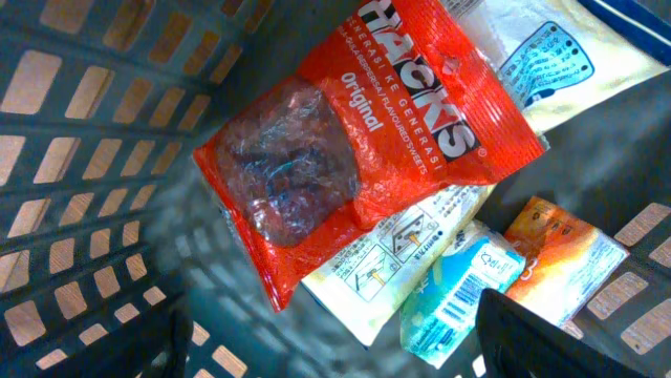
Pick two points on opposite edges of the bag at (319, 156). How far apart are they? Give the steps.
Physical size ≈ 14.8 cm
Opposite edges: (228, 210), (483, 61)
Apparent size = √((483 - 228)² + (210 - 61)²) = 295 px
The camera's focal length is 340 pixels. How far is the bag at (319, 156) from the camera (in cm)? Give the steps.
Distance from the camera = focal length · physical size / apparent size = 340 · 14.8 / 295 = 17.1 cm
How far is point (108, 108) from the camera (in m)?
0.157
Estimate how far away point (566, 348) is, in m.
0.064
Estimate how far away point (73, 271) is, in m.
0.198
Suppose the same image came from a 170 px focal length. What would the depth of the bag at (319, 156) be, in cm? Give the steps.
Distance from the camera = focal length · physical size / apparent size = 170 · 14.8 / 295 = 8.5 cm
